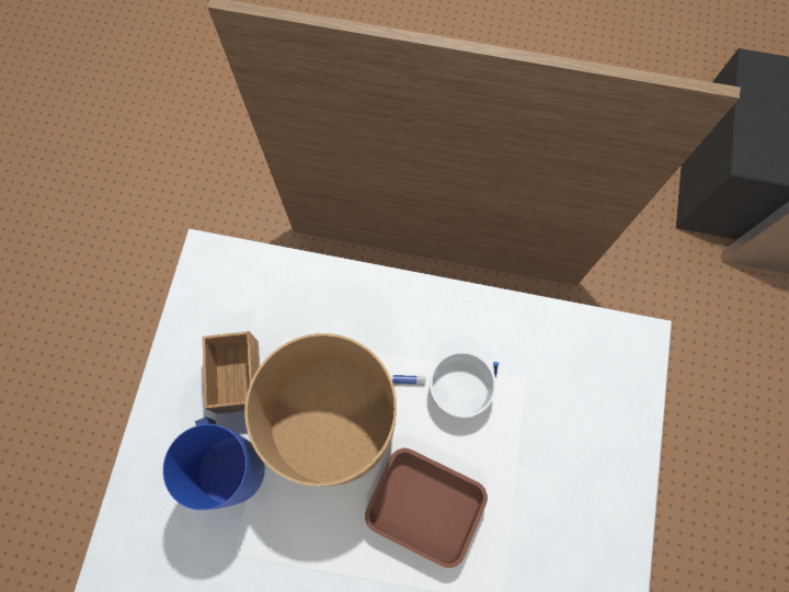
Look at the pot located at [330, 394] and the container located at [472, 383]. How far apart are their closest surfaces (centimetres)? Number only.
6.0
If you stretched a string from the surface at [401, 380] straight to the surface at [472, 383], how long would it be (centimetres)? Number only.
11.7
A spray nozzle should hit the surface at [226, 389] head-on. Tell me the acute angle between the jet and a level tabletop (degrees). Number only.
90
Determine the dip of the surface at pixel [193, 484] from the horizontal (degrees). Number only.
87
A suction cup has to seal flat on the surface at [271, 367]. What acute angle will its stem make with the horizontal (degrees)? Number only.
1
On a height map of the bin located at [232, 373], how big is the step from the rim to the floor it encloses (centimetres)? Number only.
6.9
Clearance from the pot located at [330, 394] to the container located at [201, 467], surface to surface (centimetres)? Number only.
1.4
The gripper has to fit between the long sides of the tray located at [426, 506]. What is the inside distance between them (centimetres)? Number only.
11.9
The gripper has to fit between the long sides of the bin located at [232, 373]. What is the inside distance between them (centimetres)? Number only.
6.5
